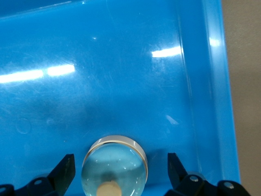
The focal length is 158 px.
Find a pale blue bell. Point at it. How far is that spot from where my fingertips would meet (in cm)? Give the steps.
Where the fingertips would meet: at (120, 156), depth: about 16.4 cm
Pale blue bell: at (114, 171), depth: about 13.2 cm
Ahead = object depth - fingertip depth = 13.2 - 16.4 = -3.2 cm
Right of the fingertips: about -0.3 cm
Down from the fingertips: about 0.1 cm
Distance = sqrt(ahead^2 + right^2 + down^2) = sqrt((-3.2)^2 + (-0.3)^2 + 0.1^2) = 3.2 cm
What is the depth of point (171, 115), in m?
0.156
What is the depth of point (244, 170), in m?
0.163
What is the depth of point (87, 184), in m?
0.135
